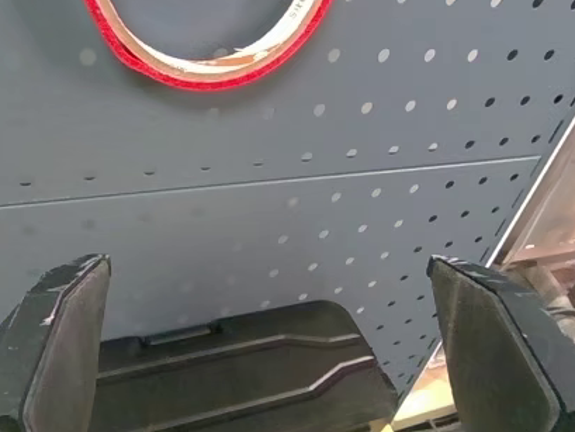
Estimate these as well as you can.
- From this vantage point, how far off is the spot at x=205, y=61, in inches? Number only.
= 8
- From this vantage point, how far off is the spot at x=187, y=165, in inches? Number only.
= 9
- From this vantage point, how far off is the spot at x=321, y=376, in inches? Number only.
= 11
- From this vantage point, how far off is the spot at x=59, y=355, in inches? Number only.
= 4
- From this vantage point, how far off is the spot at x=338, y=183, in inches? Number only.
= 11
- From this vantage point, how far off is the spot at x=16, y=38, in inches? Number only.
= 7
